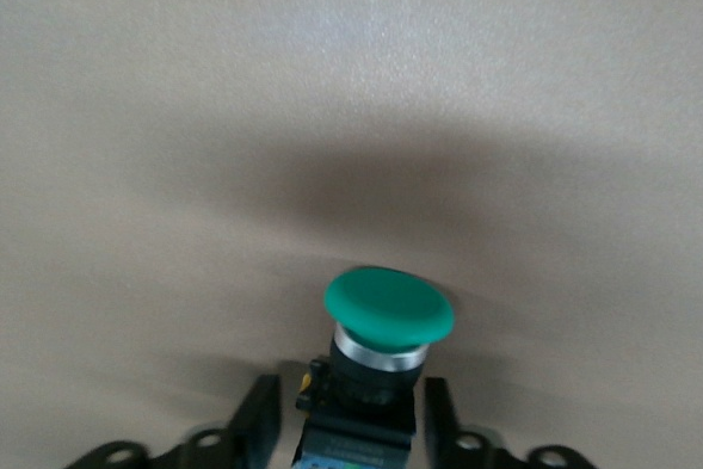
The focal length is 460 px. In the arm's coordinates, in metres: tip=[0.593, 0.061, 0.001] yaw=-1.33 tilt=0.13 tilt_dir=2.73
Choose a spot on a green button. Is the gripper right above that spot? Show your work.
Green button: at (389, 303)
Where the gripper would land: (354, 403)
Error right in the picture ≈ 0.014 m
Error up in the picture ≈ 0.044 m
Picture right, in the arm's axes = (cos(yaw), sin(yaw)) = (cos(-1.33), sin(-1.33)) = (0.238, -0.971)
Picture up, in the arm's axes = (-sin(yaw), cos(yaw)) = (0.971, 0.238)
Move = error right × picture right + error up × picture up = 0.014 × (0.238, -0.971) + 0.044 × (0.971, 0.238) = (0.046, -0.003) m
Target = tip + move = (0.593, 0.061) + (0.046, -0.003) = (0.639, 0.058) m
Length of the move = √(0.046² + (-0.003)²) = 0.046 m
Lined up (within 0.02 m)? 0.046 ≥ 0.02, so no
